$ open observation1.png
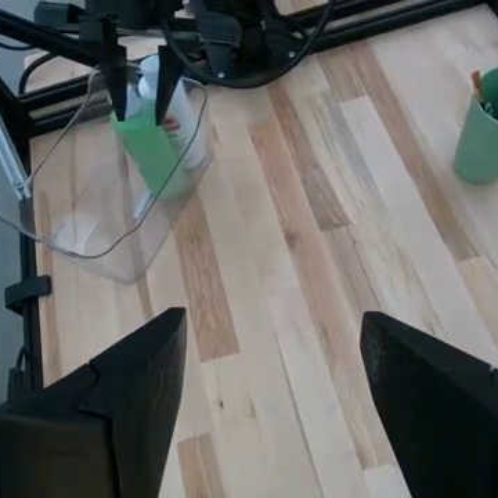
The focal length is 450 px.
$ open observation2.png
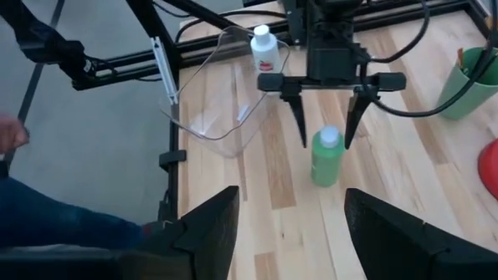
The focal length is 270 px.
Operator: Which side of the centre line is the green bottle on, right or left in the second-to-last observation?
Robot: left
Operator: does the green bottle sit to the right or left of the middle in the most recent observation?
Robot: right
